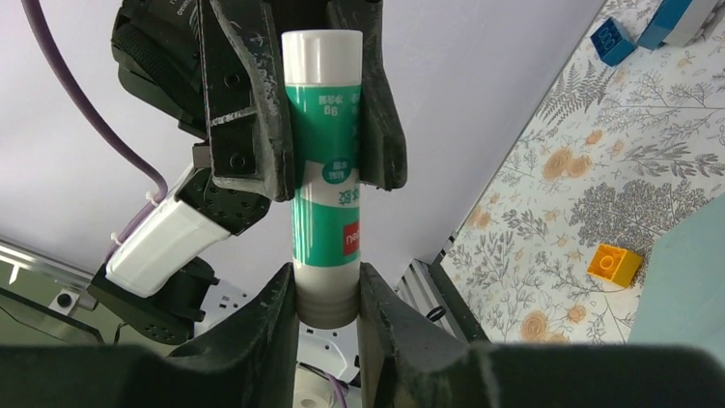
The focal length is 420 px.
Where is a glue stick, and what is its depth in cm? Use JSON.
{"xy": [324, 50], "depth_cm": 9.8}
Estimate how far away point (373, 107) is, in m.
0.10
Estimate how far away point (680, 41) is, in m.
0.42
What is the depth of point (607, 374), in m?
0.03
